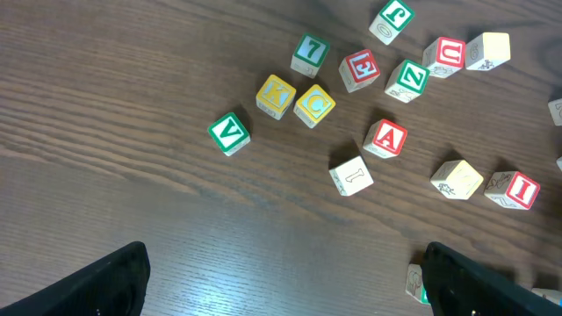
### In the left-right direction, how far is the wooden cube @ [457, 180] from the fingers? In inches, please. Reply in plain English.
Estimate: 6.9 inches to the right.

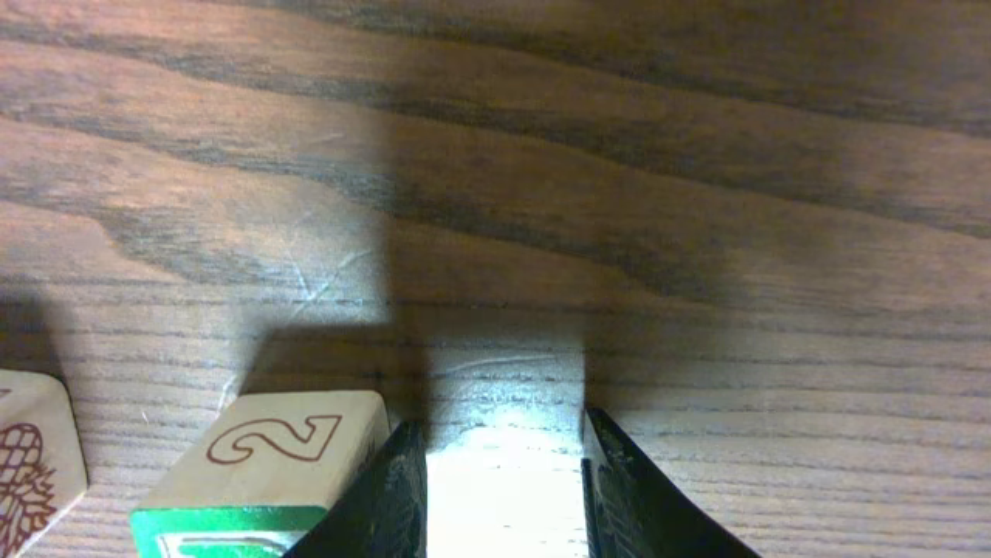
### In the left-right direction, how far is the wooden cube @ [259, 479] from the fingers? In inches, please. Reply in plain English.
Estimate: 1.3 inches to the left.

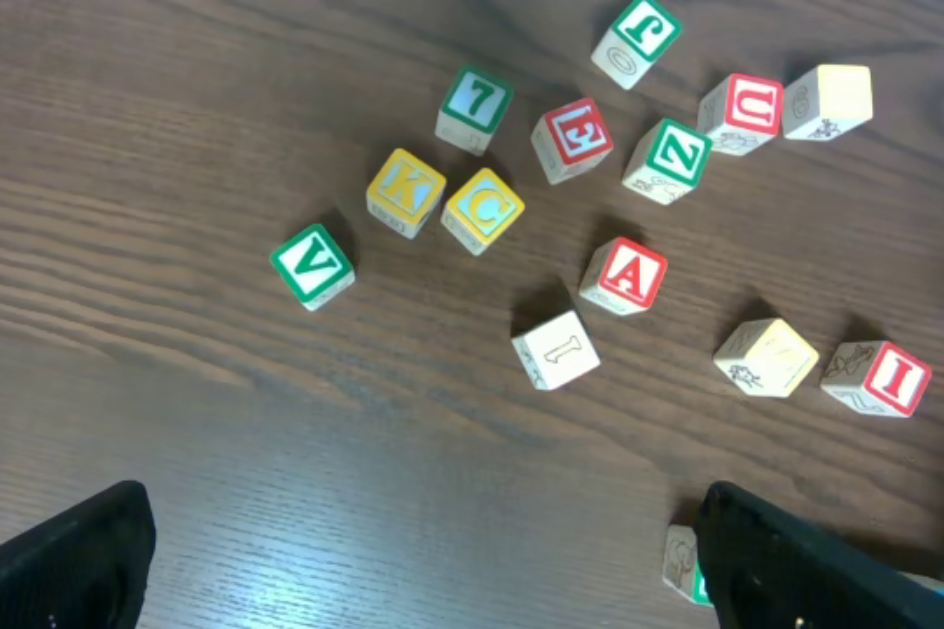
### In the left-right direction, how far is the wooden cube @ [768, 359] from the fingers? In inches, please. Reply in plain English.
Estimate: 6.9 inches to the right.

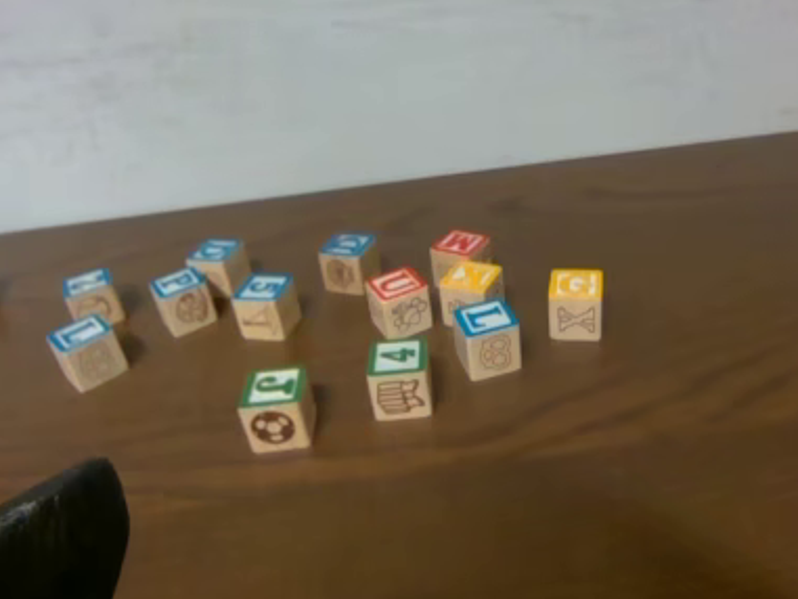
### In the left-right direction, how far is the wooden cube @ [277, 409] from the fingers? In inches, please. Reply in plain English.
Estimate: 3.5 inches to the left.

